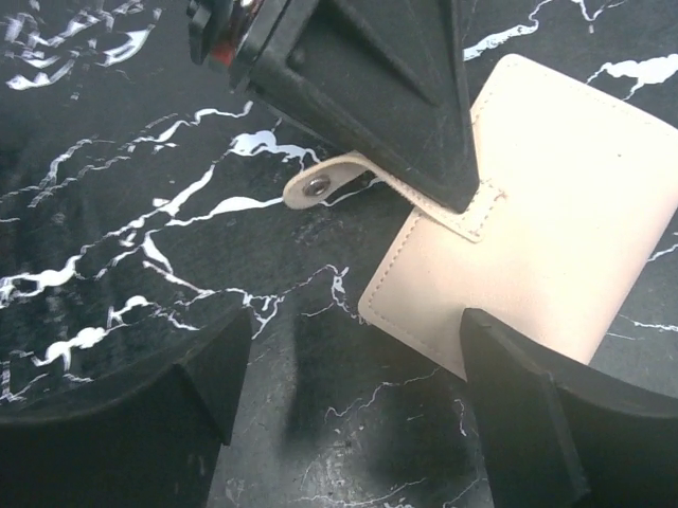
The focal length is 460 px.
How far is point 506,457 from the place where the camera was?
0.102m

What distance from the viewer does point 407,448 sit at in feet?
0.543

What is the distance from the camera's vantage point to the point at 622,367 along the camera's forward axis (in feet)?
0.508

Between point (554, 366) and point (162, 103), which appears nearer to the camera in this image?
point (554, 366)

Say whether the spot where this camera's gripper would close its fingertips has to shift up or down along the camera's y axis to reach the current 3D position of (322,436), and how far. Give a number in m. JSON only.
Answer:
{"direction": "down", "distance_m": 0.050}

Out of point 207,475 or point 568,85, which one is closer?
point 207,475

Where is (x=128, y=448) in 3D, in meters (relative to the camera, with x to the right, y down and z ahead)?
(-0.033, 0.030, 0.073)

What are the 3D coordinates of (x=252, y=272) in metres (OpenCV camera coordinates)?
(-0.035, 0.008, 0.192)

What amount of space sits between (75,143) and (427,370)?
19.3cm

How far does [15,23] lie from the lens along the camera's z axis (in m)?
0.247

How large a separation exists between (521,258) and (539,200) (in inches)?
0.80

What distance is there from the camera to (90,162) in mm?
220

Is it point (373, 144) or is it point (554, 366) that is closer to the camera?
point (554, 366)

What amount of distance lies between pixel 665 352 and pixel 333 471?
0.126 m

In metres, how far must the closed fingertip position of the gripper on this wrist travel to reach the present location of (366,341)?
0.032

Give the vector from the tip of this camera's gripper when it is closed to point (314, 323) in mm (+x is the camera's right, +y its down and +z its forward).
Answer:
(-9, 8, 33)

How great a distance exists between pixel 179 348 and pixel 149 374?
18 millimetres

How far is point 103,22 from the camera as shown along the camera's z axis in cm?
23.5

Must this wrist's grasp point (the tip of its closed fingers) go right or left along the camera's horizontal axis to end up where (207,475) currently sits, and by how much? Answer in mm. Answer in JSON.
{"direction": "left", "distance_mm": 30}

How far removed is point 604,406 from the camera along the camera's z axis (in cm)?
6.2

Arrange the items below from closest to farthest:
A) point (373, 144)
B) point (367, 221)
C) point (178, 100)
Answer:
point (373, 144)
point (367, 221)
point (178, 100)

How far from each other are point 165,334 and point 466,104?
148mm

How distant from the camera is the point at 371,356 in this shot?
0.175m

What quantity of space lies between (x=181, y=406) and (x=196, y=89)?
165 millimetres

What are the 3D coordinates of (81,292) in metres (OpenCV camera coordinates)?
(-0.114, 0.017, 0.208)

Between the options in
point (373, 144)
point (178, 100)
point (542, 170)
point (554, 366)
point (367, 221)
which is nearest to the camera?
point (554, 366)

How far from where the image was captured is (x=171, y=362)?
9.8cm
